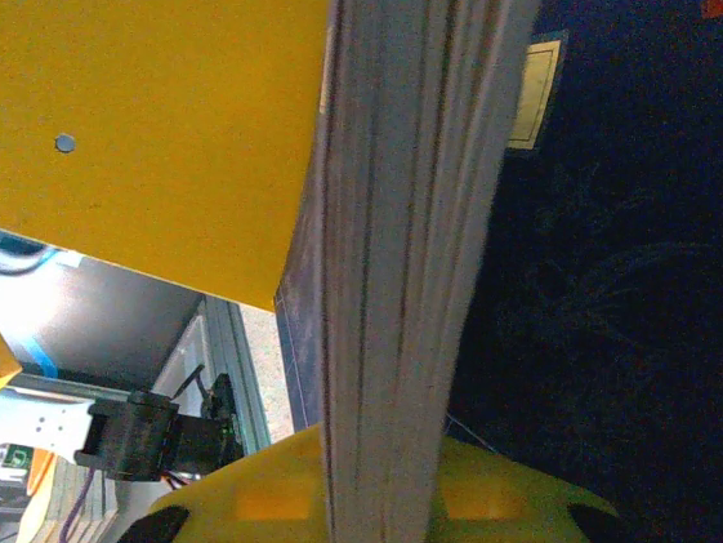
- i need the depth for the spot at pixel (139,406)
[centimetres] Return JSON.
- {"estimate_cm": 52.1}
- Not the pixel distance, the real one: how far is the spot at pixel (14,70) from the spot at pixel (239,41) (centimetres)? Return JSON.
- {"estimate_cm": 7.7}
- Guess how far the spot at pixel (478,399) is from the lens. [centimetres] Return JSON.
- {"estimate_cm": 12.2}
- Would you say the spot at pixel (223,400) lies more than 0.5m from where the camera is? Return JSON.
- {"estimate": true}
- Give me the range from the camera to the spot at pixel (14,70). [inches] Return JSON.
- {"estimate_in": 6.6}
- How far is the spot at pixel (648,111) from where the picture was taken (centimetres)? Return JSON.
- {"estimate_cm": 10.3}
